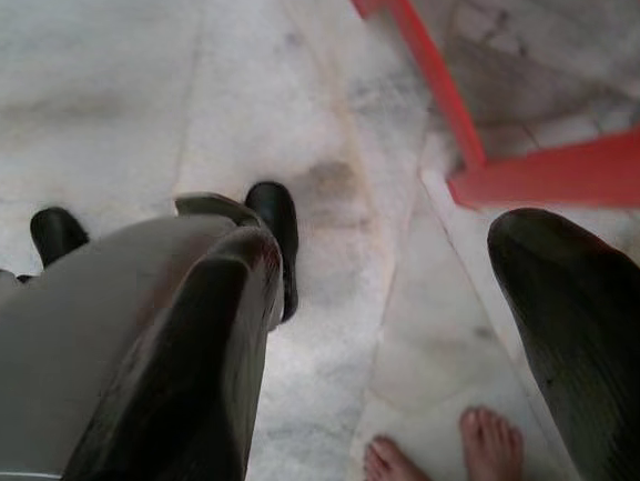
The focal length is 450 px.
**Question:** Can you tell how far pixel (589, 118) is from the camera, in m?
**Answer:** Roughly 0.582 meters from the viewpoint.

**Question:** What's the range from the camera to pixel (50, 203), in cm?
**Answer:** The depth is 60.5 centimeters.

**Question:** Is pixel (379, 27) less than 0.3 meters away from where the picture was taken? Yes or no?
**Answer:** No.

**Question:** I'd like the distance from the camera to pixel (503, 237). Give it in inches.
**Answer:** 3.6 inches from the camera.

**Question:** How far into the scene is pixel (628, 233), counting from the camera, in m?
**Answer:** Roughly 0.610 meters from the viewpoint.

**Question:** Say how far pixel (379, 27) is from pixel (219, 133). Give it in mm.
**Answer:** roughly 246 millimeters

